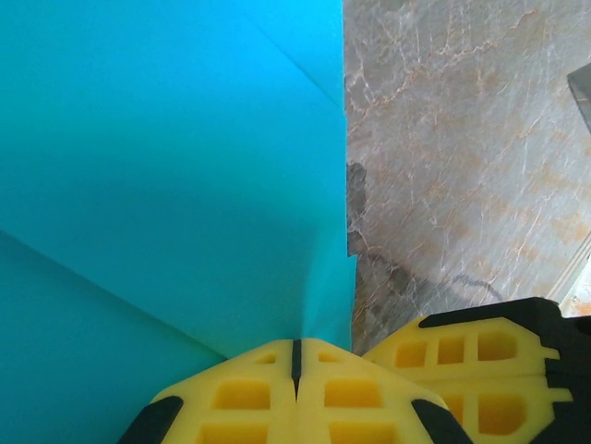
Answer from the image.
nearer to lens (the spot at (487,185) / the spot at (448,328)): The spot at (448,328).
more remote of the spot at (271,97) and the spot at (487,317): The spot at (487,317).
the paper located at (165,139) observed depth: 0.054 m.
the spot at (452,22) range from camera: 0.097 m.
3D dist the spot at (448,328) to the paper located at (165,139): 0.097 m.
viewer distance to the spot at (159,313): 0.063 m.
